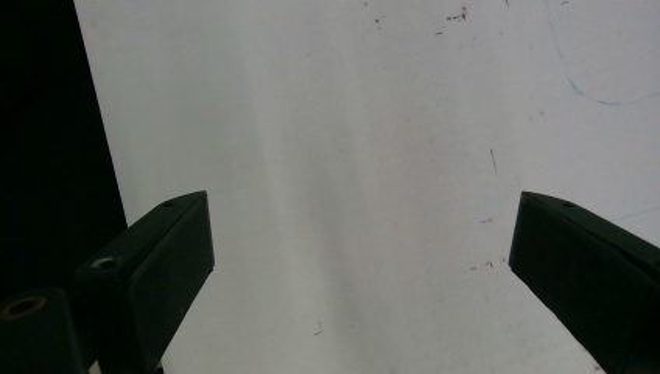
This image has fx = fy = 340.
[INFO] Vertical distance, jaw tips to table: 10.3 cm
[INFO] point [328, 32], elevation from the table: 0.0 cm
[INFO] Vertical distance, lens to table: 21.6 cm
